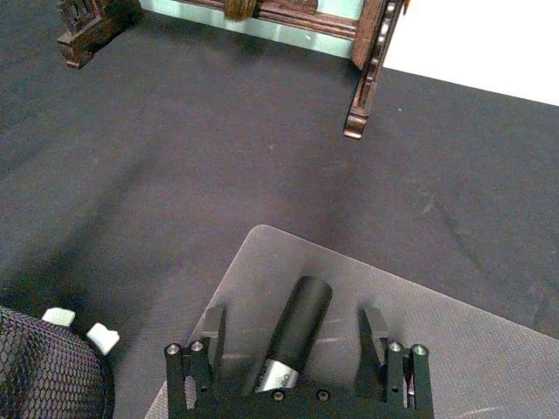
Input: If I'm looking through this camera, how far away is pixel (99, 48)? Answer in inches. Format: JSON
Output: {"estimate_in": 12.4}
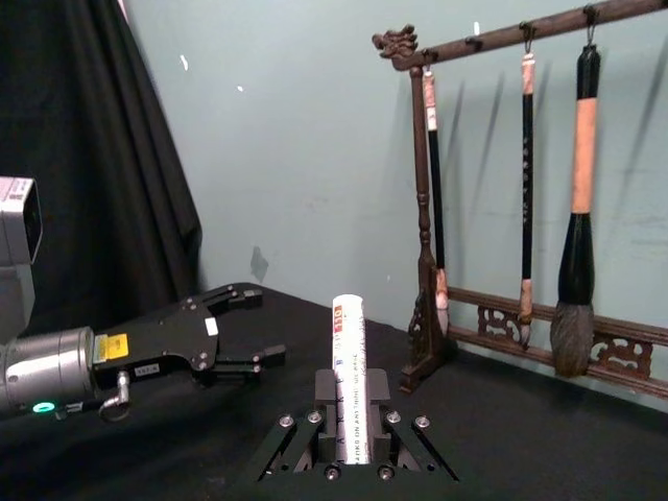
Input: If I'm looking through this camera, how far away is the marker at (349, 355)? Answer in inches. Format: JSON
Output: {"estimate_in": 6.3}
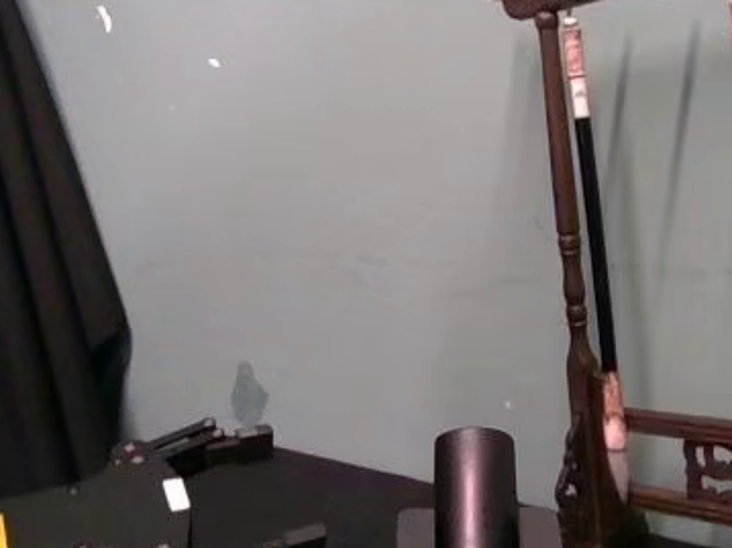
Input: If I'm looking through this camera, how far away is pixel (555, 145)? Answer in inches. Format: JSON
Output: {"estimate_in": 16.7}
